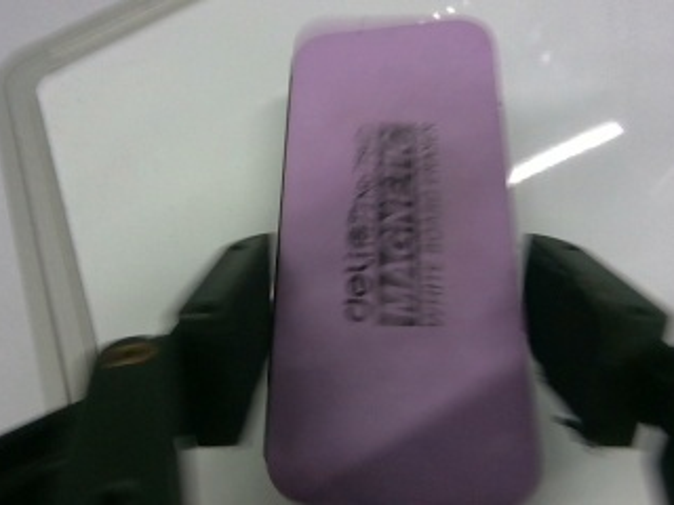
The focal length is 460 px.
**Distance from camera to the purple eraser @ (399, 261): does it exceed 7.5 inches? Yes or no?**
no

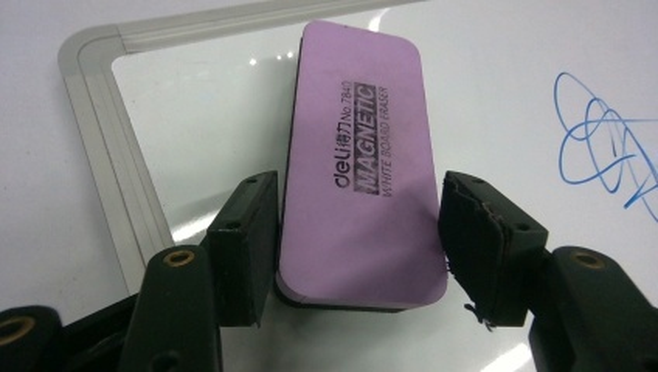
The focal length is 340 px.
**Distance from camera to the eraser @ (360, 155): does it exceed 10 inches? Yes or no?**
no

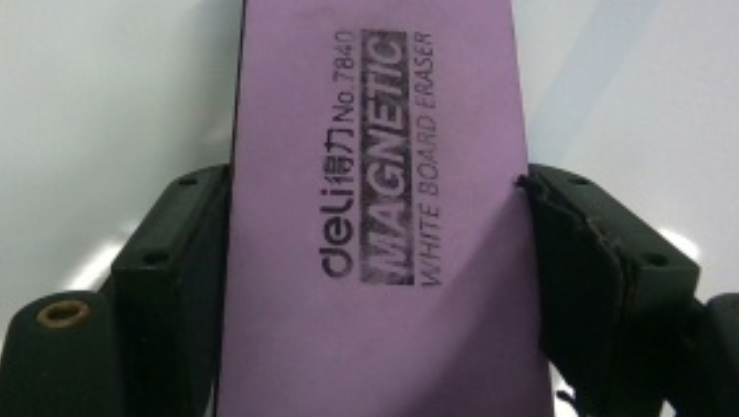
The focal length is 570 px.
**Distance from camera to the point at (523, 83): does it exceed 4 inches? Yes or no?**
yes

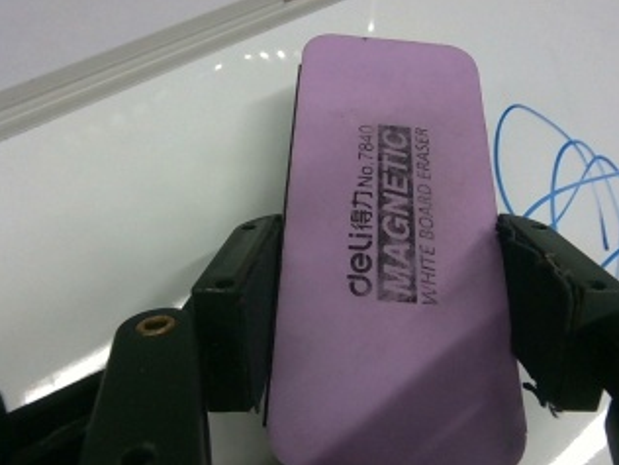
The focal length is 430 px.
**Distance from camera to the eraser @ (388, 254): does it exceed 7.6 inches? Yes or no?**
no

